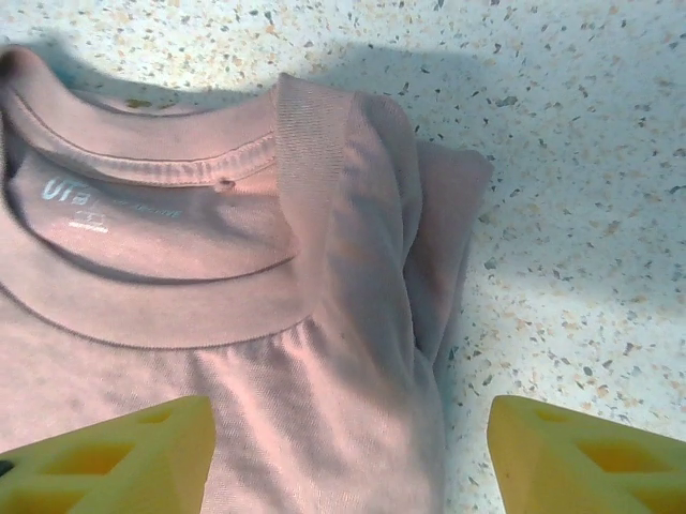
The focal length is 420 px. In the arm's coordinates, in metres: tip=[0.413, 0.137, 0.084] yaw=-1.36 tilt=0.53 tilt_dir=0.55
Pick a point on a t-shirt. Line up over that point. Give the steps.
T-shirt: pixel (255, 256)
Spot straight below the gripper: (371, 380)
Error right in the picture ≈ -0.041 m
Error up in the picture ≈ 0.038 m
Picture right, in the arm's axes = (cos(yaw), sin(yaw)) = (cos(-1.36), sin(-1.36)) = (0.209, -0.978)
Picture up, in the arm's axes = (-sin(yaw), cos(yaw)) = (0.978, 0.209)
Move = error right × picture right + error up × picture up = -0.041 × (0.209, -0.978) + 0.038 × (0.978, 0.209) = (0.029, 0.048) m
New position = tip + move = (0.413, 0.137) + (0.029, 0.048) = (0.442, 0.185) m
Distance to move = √(0.029² + 0.048²) = 0.056 m
Lined up before the move (within 0.02 m)? 0.056 ≥ 0.02, so no
